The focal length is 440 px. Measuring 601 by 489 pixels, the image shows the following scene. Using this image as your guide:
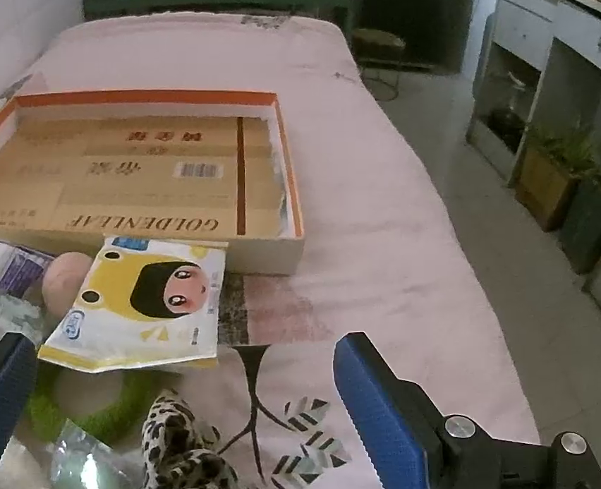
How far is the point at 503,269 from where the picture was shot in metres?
1.141

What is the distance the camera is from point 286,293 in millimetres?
289

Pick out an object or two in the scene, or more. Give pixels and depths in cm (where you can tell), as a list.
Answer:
- pink bed cover (373, 245): 33.5 cm
- yellow wipes pack (142, 305): 19.8 cm
- green ring (83, 404)

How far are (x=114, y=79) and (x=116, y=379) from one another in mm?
448

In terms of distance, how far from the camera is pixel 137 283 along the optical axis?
214 mm

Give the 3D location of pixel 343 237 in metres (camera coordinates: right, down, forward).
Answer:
(0.034, -0.005, 0.337)

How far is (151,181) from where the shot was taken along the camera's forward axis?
0.344m

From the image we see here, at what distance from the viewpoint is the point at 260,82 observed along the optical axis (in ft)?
1.819

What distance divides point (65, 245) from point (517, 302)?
1100mm

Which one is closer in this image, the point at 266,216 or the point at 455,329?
the point at 455,329

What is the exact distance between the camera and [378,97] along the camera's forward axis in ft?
6.323

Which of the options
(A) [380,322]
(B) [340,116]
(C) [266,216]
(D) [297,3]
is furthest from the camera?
(D) [297,3]

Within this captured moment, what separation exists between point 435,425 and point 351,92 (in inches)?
21.03

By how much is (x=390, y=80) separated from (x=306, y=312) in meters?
2.103

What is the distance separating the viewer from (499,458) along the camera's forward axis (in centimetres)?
7.2

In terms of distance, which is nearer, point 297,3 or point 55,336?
point 55,336

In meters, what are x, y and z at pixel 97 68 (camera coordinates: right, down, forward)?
(-0.284, -0.257, 0.544)

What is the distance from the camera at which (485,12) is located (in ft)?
6.804
